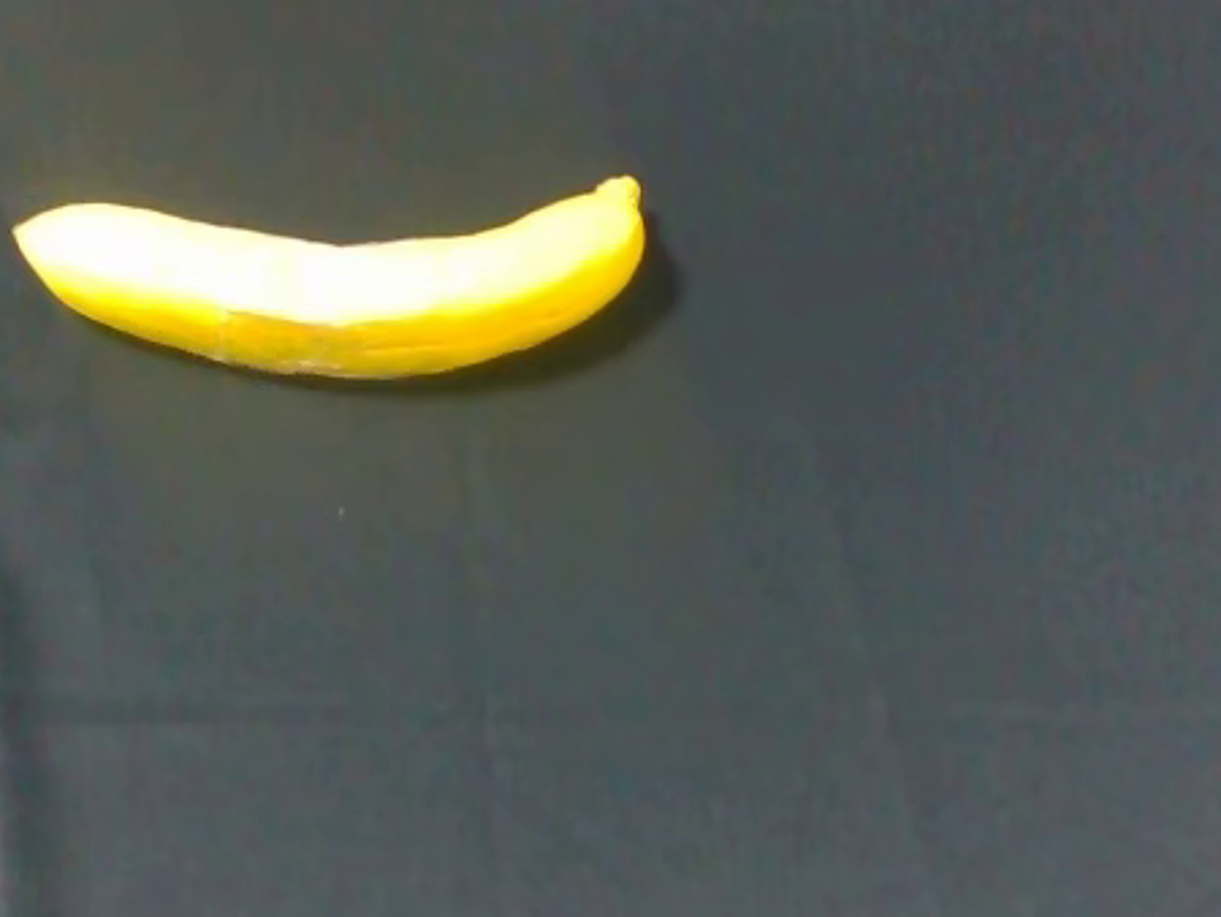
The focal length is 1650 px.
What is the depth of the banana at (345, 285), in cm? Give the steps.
Physical size ≈ 17.2 cm
Opposite edges: (58, 300), (633, 271)
Size in the image = √((633 - 58)² + (300 - 271)²) = 576 px
Depth = focal length × physical size / size in the image = 1650 × 17.2 / 576 = 49.3 cm
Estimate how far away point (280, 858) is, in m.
0.396
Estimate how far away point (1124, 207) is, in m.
0.527
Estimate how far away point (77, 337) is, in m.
0.503
